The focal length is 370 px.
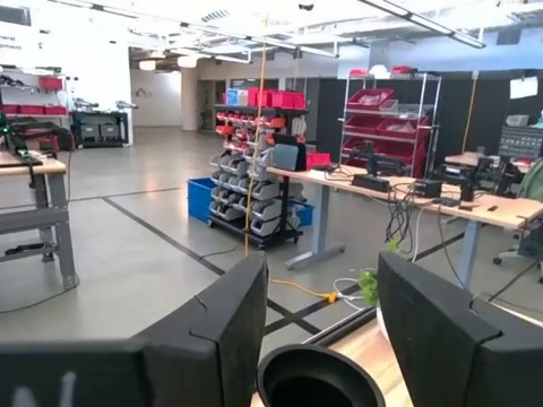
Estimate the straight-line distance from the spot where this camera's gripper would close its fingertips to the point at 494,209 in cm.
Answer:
221.2

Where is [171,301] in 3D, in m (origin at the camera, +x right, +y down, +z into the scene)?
(-0.651, 0.640, 2.425)

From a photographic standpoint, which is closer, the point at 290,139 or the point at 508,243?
the point at 290,139

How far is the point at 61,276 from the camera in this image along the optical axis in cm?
265.9

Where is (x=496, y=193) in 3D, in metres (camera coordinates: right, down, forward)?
(1.401, -0.061, 2.199)

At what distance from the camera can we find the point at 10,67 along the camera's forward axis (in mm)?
4835

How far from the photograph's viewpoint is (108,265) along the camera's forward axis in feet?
9.406

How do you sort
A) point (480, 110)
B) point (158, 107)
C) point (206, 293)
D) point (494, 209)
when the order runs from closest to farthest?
point (206, 293)
point (494, 209)
point (480, 110)
point (158, 107)

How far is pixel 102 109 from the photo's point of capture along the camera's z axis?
5.528m

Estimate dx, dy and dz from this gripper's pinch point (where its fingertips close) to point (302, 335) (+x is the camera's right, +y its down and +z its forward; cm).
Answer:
(16.7, 74.8, 201.2)

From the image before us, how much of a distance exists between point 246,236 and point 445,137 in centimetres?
309.8

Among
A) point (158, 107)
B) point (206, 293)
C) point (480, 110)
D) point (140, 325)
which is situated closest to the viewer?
point (206, 293)

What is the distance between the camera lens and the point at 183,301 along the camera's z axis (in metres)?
2.429

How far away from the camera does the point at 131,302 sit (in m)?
2.391

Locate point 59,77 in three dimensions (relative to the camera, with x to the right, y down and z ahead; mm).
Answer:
(-2865, -1709, 5099)

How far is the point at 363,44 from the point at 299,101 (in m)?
2.986

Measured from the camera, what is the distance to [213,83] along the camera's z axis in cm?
576.5

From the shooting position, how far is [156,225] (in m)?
3.732

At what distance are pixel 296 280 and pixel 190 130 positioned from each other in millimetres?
4062

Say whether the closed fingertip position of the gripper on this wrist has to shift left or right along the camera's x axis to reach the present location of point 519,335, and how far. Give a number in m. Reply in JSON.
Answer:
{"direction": "right", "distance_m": 0.025}

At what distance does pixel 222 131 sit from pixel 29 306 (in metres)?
2.095

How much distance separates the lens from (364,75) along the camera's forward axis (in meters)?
5.304

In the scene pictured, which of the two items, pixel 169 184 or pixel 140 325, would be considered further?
pixel 169 184

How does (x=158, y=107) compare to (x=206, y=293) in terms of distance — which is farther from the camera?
(x=158, y=107)

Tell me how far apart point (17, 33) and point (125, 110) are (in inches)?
59.90

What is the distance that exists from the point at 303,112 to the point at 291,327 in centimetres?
182.5

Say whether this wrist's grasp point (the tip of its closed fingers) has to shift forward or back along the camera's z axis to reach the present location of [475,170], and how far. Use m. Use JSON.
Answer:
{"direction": "forward", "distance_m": 2.036}
